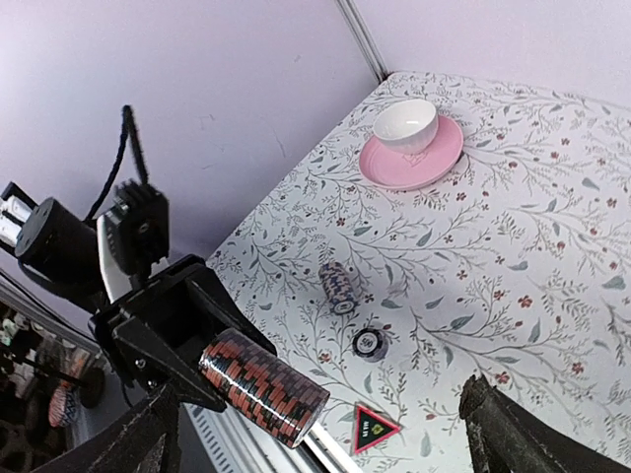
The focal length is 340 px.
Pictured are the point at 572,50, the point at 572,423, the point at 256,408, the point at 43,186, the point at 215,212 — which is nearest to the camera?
the point at 256,408

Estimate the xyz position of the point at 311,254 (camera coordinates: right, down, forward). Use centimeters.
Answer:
(-1.0, 3.5, 56.8)

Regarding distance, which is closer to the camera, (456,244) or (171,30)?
(456,244)

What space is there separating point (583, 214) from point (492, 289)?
17.2 centimetres

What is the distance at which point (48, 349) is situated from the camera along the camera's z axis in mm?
881

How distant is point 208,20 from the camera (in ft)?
1.857

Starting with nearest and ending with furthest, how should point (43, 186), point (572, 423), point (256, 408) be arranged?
point (256, 408), point (572, 423), point (43, 186)

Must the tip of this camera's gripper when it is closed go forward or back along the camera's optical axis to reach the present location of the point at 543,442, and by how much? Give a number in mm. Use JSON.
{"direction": "back", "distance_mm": 41}

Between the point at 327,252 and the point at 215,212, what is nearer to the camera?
the point at 327,252

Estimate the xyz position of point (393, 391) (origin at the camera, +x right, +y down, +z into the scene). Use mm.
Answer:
(91, 187, 363)

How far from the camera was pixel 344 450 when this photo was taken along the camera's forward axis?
344 mm

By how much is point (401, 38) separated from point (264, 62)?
33.3 centimetres

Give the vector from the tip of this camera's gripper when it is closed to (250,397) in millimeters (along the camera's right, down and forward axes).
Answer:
(-35, 32, 64)

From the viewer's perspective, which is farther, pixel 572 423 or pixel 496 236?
pixel 496 236

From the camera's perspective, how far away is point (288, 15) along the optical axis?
65.4 centimetres

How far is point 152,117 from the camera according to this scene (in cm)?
59.4

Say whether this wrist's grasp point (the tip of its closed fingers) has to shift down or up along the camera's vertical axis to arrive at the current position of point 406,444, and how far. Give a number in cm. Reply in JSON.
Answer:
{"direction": "down", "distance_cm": 18.3}

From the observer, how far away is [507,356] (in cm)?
32.0

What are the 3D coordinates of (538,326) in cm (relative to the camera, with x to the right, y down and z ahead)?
(25.4, 10.6, 31.8)

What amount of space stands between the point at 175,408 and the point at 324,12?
852mm

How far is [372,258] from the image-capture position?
1.641 feet

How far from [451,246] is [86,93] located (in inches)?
27.07

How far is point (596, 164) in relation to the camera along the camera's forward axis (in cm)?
37.9

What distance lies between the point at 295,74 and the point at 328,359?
62.4 cm

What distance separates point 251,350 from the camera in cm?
17.6

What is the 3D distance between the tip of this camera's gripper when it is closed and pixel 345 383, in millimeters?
338

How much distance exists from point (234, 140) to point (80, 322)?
1.841ft
